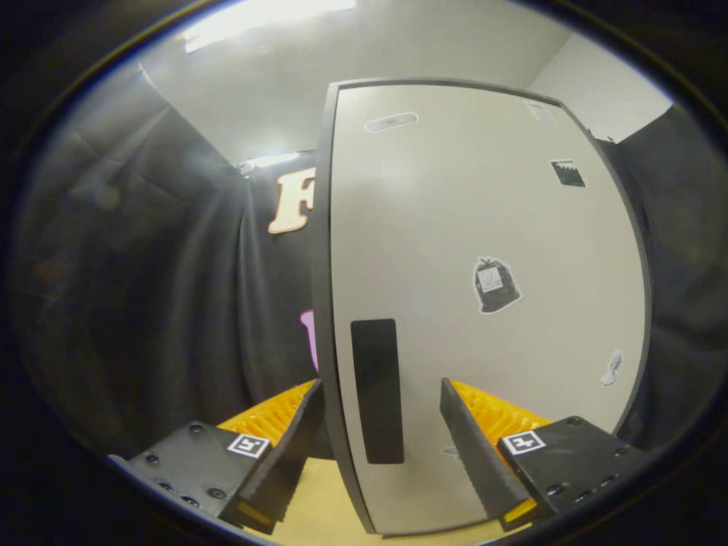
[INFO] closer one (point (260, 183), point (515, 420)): point (515, 420)
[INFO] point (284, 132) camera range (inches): 59.0
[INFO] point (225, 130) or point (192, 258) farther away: point (225, 130)
